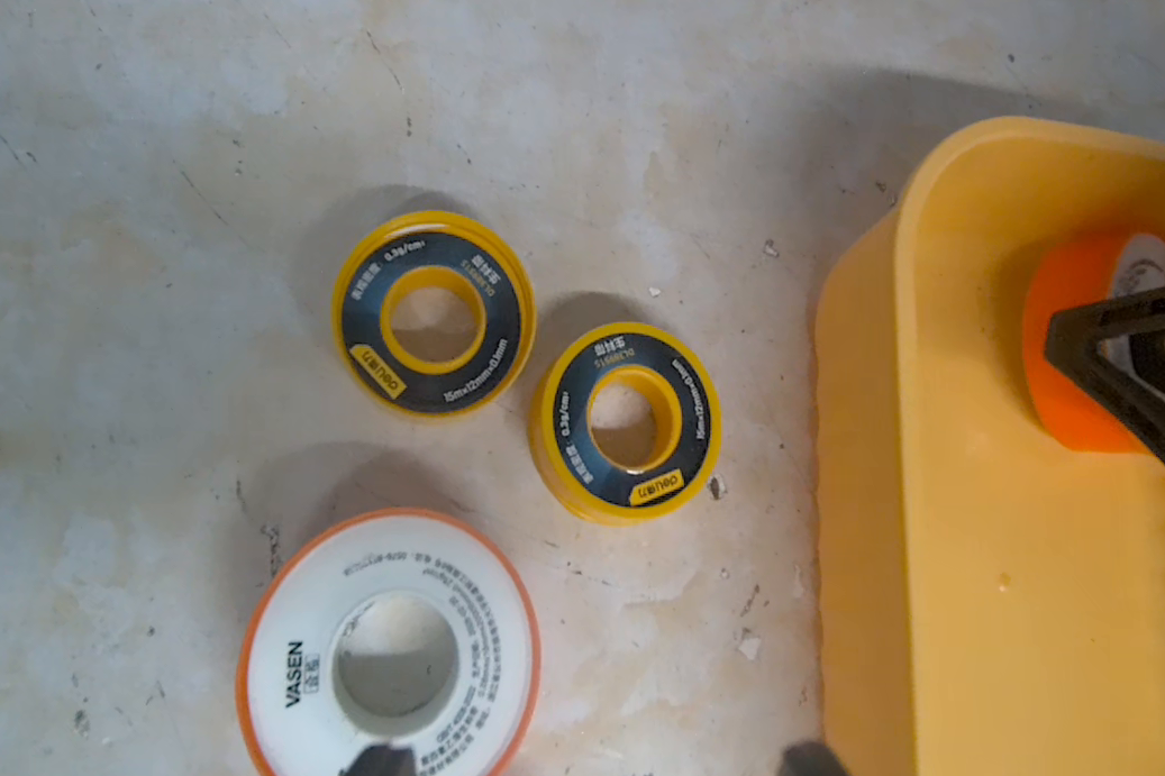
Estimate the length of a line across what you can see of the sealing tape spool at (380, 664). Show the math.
Physical span ≈ 7.1 cm
Edge pixels: (243, 648), (538, 684)
Span in pixels = √((538 − 243)² + (684 − 648)²) = 297 px
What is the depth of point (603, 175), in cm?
25.1
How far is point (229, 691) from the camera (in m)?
0.196
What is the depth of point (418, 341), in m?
0.225
